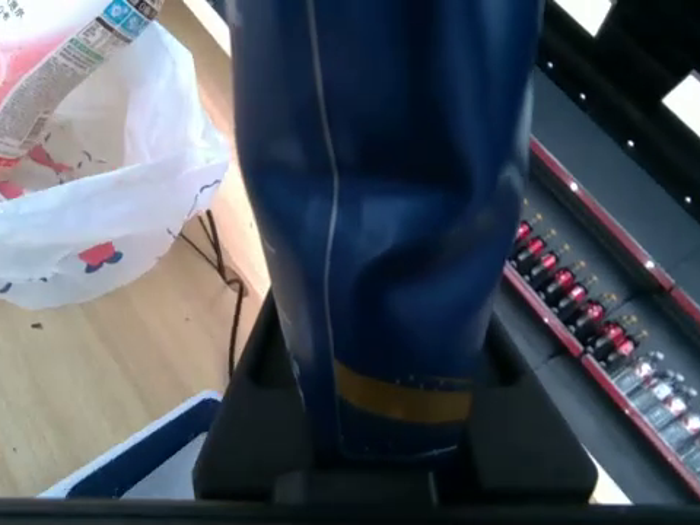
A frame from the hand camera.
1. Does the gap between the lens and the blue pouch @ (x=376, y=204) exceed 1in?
yep
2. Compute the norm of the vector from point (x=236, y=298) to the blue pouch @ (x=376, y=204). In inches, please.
approximately 18.0in
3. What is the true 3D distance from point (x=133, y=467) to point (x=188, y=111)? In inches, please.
approximately 10.2in
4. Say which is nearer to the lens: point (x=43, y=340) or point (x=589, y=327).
point (x=43, y=340)
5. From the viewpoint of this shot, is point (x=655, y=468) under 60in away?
nope
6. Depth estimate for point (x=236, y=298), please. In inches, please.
approximately 19.3in
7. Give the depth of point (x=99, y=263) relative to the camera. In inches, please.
approximately 10.8in
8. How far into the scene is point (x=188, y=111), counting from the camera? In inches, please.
approximately 13.5in
